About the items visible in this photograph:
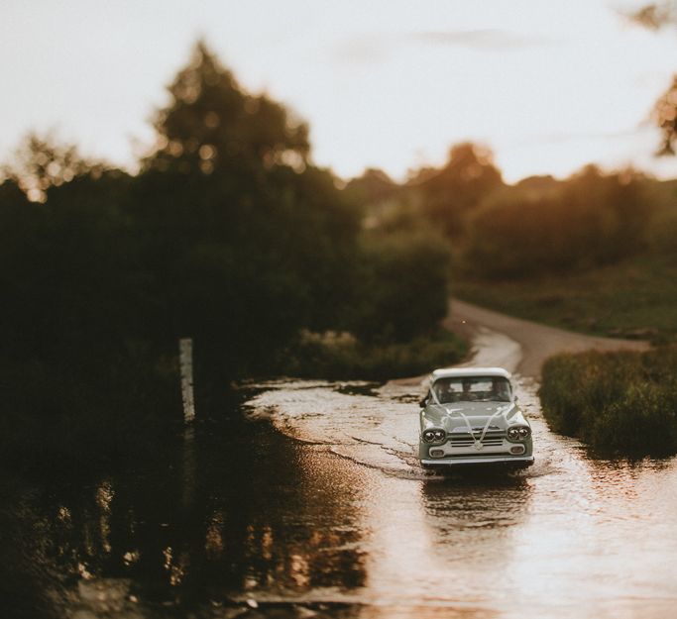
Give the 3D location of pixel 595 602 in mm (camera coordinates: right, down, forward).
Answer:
(2288, 2615, 7738)

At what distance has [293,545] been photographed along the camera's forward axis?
385 inches

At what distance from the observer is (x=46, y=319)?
24719 mm

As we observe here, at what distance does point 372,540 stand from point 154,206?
40630mm

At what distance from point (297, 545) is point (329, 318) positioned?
37.3 meters

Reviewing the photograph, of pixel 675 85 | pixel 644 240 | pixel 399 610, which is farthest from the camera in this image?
pixel 644 240

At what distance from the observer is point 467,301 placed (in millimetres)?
64188

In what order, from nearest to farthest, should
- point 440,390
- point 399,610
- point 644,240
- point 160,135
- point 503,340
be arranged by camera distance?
point 399,610, point 440,390, point 503,340, point 160,135, point 644,240

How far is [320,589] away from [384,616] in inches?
35.3

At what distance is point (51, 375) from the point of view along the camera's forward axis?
776 inches

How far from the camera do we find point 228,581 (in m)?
8.51

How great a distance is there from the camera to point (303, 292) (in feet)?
126

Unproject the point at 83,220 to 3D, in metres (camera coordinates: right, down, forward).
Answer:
(-7.71, -2.70, 26.27)

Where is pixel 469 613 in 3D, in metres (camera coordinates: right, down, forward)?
(1.13, 2.64, 7.53)

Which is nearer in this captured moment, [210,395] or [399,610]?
[399,610]

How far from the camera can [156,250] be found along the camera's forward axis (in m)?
39.4

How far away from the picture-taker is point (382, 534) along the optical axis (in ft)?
33.6

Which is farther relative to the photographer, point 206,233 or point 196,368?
point 206,233

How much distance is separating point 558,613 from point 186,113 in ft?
157

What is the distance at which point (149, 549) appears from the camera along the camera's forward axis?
386 inches

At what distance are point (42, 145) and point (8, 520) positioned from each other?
21689 mm

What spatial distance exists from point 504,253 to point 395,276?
21.6 metres

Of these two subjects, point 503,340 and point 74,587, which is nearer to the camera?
point 74,587
